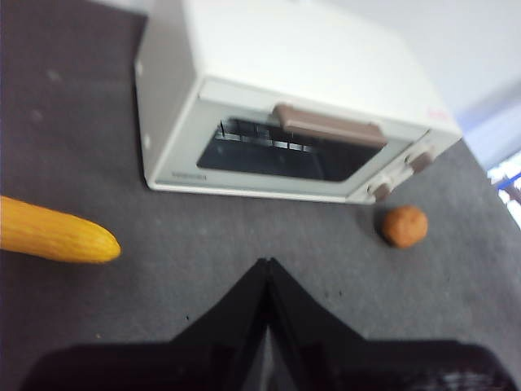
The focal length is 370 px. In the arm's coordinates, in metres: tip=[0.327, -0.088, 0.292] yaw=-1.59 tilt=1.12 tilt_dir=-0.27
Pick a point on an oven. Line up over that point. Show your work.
Oven: at (293, 113)
Going straight down, the gripper lands: below the image
Gap right in the image: about 0.068 m
Gap up in the image: about 0.225 m
Image right, in the arm's axes = (cos(yaw), sin(yaw)) = (cos(-1.59), sin(-1.59)) = (-0.019, -1.000)
Image up, in the arm's axes = (-sin(yaw), cos(yaw)) = (1.000, -0.019)
Move = gap right * image right + gap up * image up = 0.068 * (-0.019, -1.000) + 0.225 * (1.000, -0.019) = (0.224, -0.072) m
Target = tip + move = (0.327, -0.088) + (0.224, -0.072) = (0.551, -0.160) m
Length of the move = sqrt(0.224^2 + (-0.072)^2) = 0.235 m
Lined up before moving (within 0.02 m)? 0.235 >= 0.02, so no
